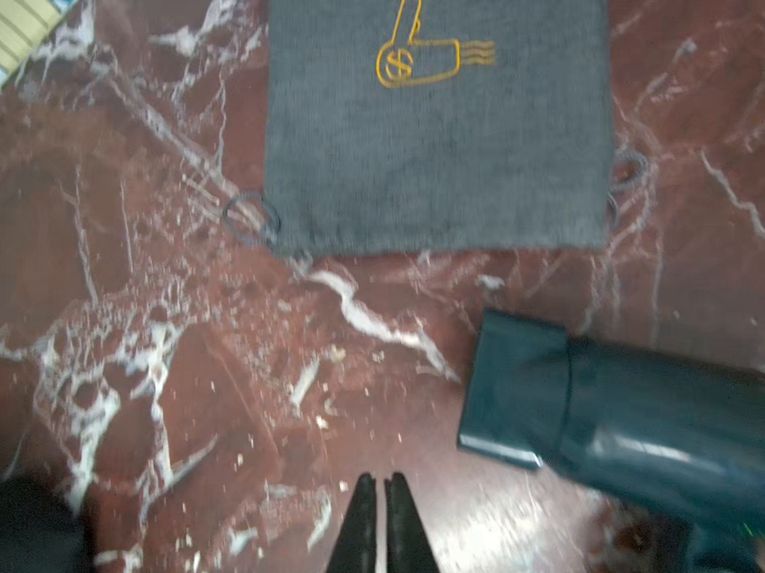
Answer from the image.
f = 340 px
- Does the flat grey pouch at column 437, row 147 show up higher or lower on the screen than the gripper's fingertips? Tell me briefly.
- In the frame, the flat grey pouch at column 437, row 147 appears higher than the gripper's fingertips.
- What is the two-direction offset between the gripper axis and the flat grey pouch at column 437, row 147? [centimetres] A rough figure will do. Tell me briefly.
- Go 3 cm to the right and 7 cm up.
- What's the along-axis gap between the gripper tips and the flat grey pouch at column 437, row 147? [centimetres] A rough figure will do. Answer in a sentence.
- Only counting the approach direction, the flat grey pouch at column 437, row 147 is forward of the fingertip plane by 16 cm.
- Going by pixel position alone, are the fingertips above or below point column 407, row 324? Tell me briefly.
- The fingertips appear below point column 407, row 324 in the 2D image.
